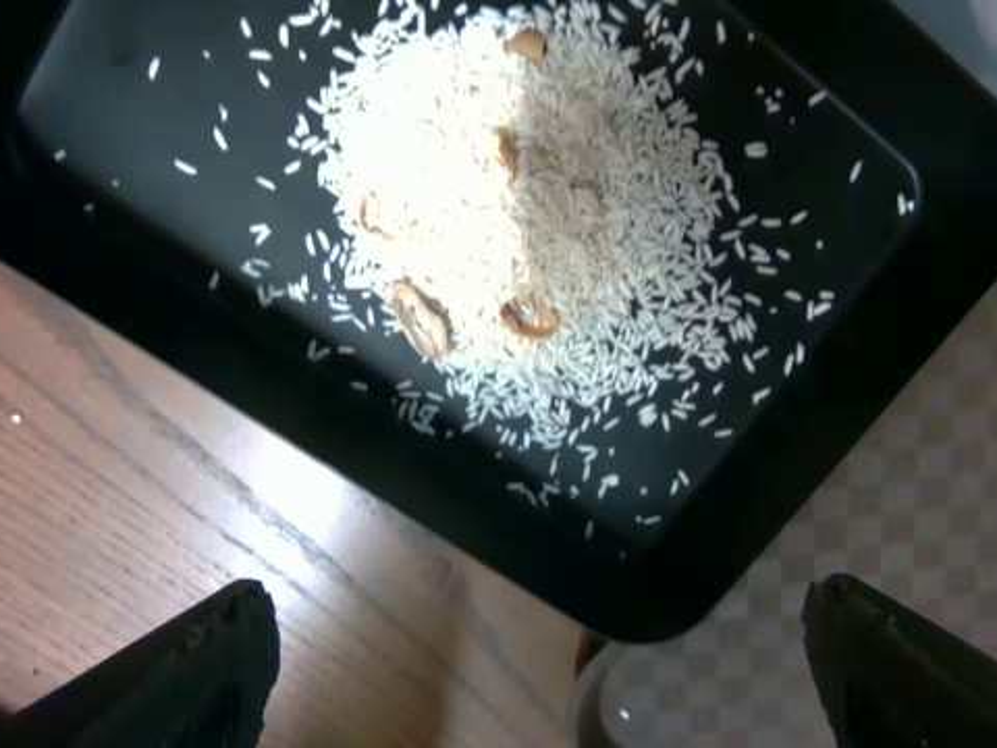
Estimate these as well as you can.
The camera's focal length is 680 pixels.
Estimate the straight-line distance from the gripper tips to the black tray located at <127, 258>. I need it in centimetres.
18.6 cm
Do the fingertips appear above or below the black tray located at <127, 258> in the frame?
below
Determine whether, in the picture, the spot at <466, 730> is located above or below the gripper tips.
below
